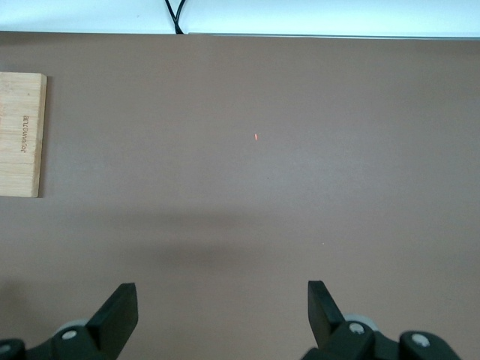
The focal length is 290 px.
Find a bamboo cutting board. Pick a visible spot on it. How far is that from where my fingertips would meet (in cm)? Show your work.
Where the fingertips would meet: at (222, 286), depth ≈ 16.4 cm
Bamboo cutting board: at (22, 90), depth ≈ 55.6 cm
Ahead = object depth − fingertip depth = 55.6 − 16.4 = 39.2 cm
Right of the fingertips ≈ -41.3 cm
Down from the fingertips ≈ -23.6 cm
Total distance = √(ahead² + right² + down²) = √(39.2² + (-41.3)² + (-23.6)²) = 61.6 cm
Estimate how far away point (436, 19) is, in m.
0.536
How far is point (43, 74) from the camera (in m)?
0.569
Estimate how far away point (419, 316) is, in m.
0.522
